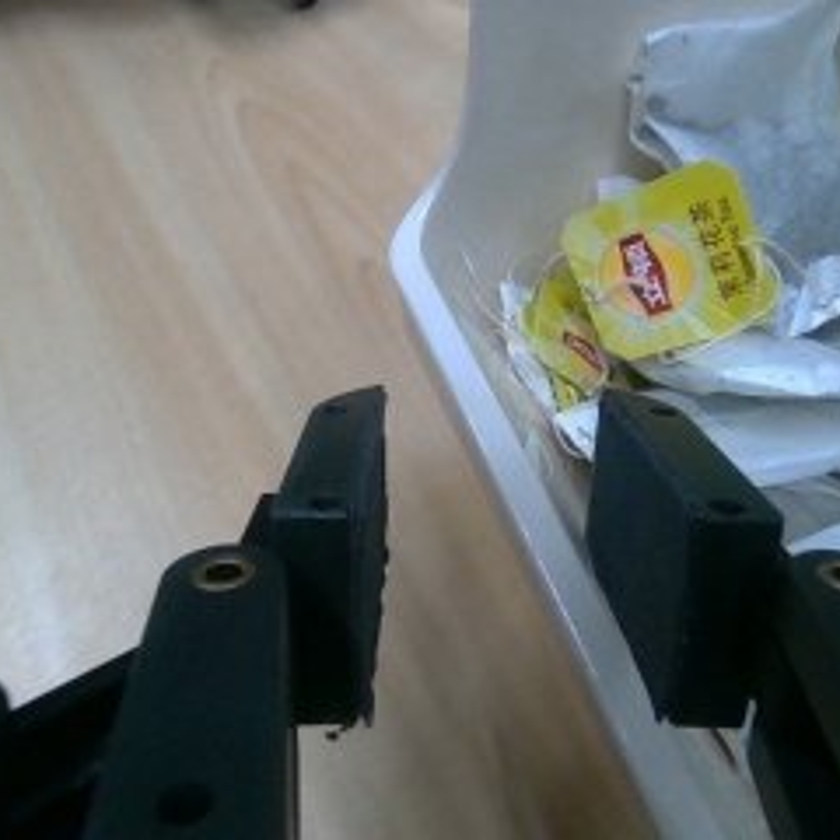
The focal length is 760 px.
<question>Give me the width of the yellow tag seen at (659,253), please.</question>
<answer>To fit around the yellow tag seen at (659,253), the fingers should spread 3.1 cm.</answer>
